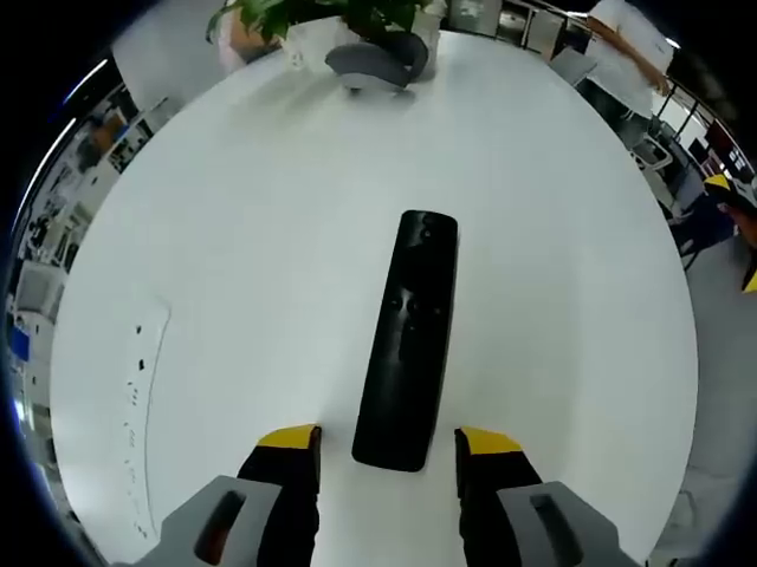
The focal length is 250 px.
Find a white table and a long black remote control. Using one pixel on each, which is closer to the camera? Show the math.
White table: pixel (260, 236), depth: about 17.3 cm
Long black remote control: pixel (407, 337), depth: about 13.4 cm
Compare the depths: 13.4 < 17.3
Answer: long black remote control
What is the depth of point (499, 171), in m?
0.20
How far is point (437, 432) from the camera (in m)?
0.13
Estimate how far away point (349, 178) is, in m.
0.19
